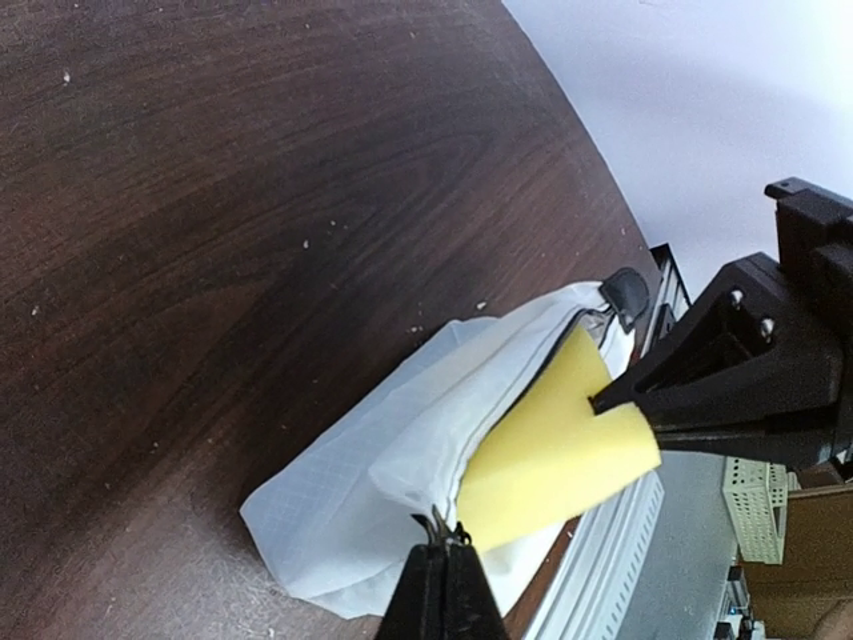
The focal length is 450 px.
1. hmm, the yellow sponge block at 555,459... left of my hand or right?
right
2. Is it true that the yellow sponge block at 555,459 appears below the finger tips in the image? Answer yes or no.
no
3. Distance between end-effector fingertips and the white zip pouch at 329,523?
5 centimetres
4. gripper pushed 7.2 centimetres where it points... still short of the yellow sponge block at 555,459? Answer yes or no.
no
